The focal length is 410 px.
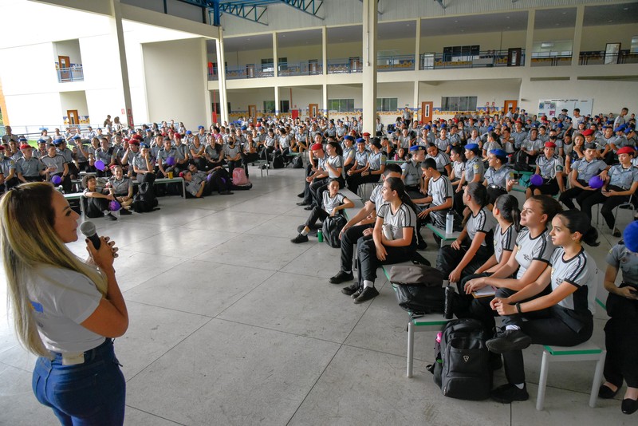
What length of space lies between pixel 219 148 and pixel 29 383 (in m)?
8.83

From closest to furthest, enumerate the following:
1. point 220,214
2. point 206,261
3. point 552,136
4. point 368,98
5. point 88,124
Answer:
point 206,261, point 220,214, point 552,136, point 368,98, point 88,124

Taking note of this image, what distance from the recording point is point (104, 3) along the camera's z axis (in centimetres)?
1505

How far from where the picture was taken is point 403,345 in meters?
3.52

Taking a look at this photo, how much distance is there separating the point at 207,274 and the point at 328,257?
5.48ft

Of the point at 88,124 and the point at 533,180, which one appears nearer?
the point at 533,180

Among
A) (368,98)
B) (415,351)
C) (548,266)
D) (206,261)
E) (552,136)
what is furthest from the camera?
(368,98)

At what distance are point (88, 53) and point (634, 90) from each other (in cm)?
2964

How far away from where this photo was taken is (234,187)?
11.0 meters

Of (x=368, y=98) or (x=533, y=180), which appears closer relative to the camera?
(x=533, y=180)

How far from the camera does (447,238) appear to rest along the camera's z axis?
4.46 m

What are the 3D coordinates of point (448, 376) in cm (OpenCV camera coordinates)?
(90, 114, 281)

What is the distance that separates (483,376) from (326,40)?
79.0ft

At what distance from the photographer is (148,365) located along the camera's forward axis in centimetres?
334

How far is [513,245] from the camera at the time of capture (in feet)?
11.3

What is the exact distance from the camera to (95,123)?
78.9 feet

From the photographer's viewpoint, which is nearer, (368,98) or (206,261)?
(206,261)

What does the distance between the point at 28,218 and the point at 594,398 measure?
132 inches

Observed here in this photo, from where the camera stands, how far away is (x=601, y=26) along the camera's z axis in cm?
2331

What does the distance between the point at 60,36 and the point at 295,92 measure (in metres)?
15.8

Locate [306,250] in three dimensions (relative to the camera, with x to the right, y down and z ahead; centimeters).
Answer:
(-19, 56, 609)

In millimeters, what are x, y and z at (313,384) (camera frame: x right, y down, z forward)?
(-45, 1288, 3039)

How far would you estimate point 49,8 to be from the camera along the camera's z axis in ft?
76.1
